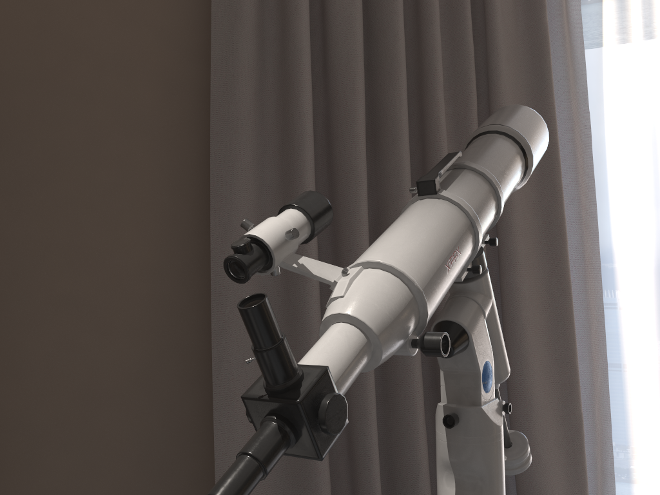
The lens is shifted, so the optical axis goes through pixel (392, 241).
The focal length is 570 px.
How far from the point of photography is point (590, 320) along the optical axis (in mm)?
1521

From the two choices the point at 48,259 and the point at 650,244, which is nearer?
the point at 48,259

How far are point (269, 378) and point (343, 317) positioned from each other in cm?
10

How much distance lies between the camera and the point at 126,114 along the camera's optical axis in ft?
4.25

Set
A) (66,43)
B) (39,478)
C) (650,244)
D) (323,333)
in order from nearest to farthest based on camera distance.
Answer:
(323,333) < (39,478) < (66,43) < (650,244)

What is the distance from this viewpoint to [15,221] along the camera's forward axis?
1197mm

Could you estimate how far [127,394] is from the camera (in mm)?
1245

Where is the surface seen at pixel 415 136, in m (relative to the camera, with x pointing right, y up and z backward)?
(0.06, 0.27, -1.46)

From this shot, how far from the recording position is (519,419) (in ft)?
4.41

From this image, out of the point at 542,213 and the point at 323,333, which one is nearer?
the point at 323,333

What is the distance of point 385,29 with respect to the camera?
1390mm

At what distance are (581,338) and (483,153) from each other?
87cm

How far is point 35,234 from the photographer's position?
1208mm

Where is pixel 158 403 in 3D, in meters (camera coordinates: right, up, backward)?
(-0.52, -0.36, -1.27)

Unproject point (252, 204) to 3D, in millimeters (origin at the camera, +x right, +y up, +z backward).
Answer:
(-315, 84, -1281)

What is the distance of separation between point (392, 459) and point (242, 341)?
0.43 meters

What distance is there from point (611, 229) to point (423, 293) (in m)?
1.33

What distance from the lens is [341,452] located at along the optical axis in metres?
1.31

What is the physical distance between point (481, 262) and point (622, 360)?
44.1 inches

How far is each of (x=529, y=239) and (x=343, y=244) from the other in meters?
0.49

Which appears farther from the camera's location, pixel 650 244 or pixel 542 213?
pixel 650 244

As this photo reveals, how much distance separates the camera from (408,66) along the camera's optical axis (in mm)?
1491

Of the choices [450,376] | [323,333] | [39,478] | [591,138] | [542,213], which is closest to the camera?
[323,333]
